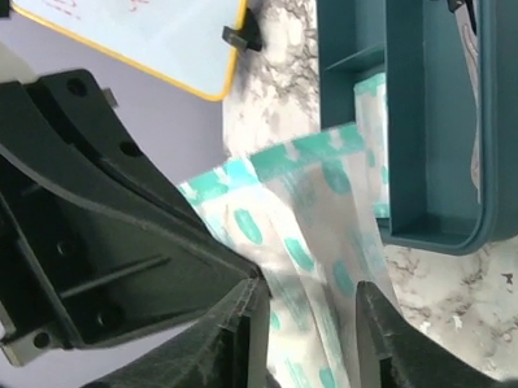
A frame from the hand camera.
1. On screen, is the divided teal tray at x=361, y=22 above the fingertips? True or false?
true
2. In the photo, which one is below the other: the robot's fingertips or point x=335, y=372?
point x=335, y=372
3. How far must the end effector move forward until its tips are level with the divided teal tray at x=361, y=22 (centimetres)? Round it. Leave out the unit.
24
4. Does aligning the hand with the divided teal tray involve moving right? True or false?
true
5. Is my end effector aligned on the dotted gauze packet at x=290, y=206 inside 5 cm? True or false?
true
